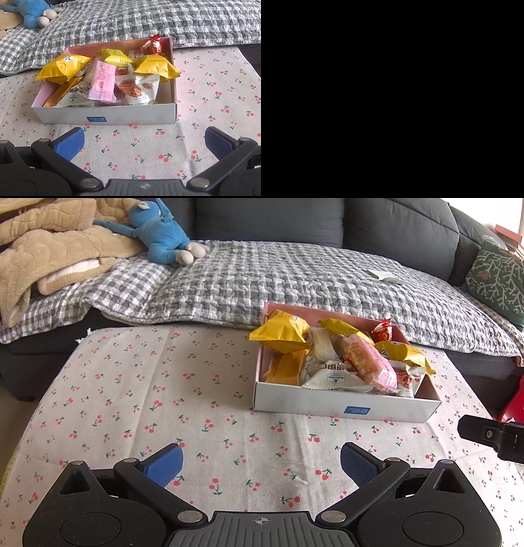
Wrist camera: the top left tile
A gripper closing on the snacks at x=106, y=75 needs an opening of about 3 cm.
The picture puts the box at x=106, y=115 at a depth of 28 cm.
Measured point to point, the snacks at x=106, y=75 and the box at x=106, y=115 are 6 cm apart.
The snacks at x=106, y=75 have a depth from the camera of 28 cm.
